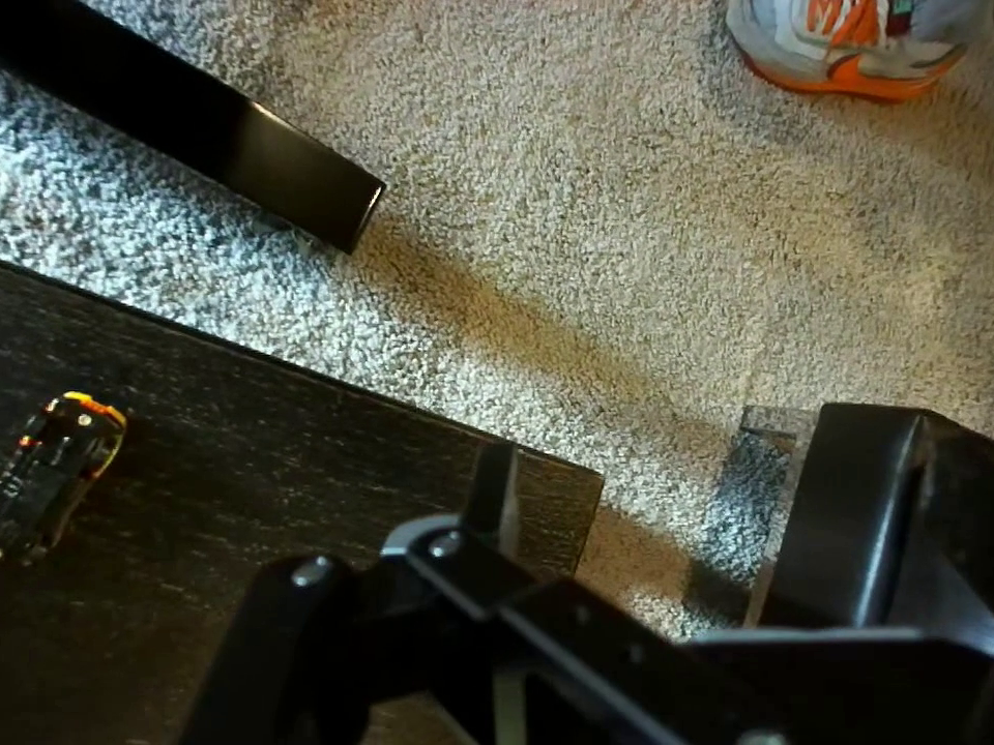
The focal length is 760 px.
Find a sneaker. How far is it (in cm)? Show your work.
Position in the image: (821, 45)
Edge pixels: (741, 51), (963, 51)
Span in pixels = 963 − 741 = 222 px
True span ≈ 24.8 cm
Depth = focal length × true span ÷ span in pixels = 760 × 24.8 ÷ 222 = 84.9 cm
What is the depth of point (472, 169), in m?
0.80
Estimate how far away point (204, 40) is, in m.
0.70
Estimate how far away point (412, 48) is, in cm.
77.5
